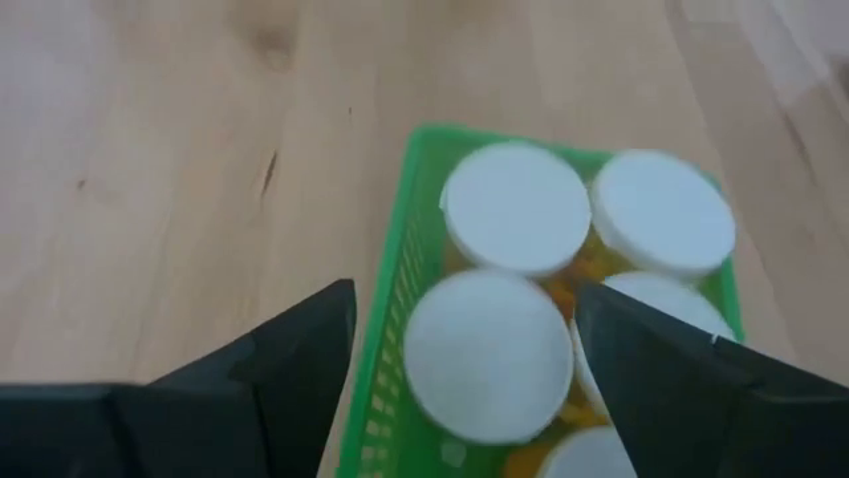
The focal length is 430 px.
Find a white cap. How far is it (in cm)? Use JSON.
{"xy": [487, 344], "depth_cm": 11.5}
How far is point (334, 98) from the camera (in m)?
0.234
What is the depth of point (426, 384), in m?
0.110
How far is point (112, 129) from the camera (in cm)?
21.8
